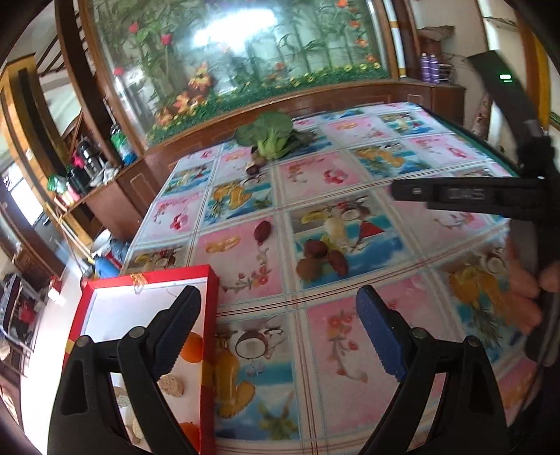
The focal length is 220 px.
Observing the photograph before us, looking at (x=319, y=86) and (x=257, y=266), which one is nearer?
(x=257, y=266)

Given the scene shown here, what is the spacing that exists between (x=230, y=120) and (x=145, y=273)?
1127mm

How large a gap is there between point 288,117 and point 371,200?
0.25m

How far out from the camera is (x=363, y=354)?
0.491ft

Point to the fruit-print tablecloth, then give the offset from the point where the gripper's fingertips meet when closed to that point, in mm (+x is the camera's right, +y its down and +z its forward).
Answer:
[350,350], offset (63, 68, 26)

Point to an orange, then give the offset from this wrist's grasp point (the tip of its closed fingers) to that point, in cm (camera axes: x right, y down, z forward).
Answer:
(191, 347), offset (-7.8, 7.1, 3.4)

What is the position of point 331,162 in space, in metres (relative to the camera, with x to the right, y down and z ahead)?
(0.098, -0.124, 0.370)

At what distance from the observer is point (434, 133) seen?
0.37m

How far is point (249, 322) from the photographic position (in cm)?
20.2

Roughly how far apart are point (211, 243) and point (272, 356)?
18.6 centimetres

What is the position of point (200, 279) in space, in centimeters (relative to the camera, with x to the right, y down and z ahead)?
(-9.5, 5.9, 24.7)

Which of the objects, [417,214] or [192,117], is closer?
[417,214]

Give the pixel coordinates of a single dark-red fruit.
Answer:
(263, 231)

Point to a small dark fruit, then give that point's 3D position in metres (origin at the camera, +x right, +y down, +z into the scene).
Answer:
(252, 169), at (-0.049, -0.119, 0.405)

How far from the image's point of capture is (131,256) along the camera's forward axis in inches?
12.64

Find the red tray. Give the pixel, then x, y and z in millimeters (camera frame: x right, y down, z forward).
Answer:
(209,315), at (-69, 85, 198)

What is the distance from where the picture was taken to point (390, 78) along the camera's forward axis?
1015 mm

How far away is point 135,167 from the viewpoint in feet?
3.79

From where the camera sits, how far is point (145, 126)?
1101mm

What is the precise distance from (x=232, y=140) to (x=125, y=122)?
1016mm

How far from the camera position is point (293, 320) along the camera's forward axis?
19.2 cm

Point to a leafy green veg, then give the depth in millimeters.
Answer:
[270, 137], 402 millimeters

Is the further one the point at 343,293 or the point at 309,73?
the point at 309,73
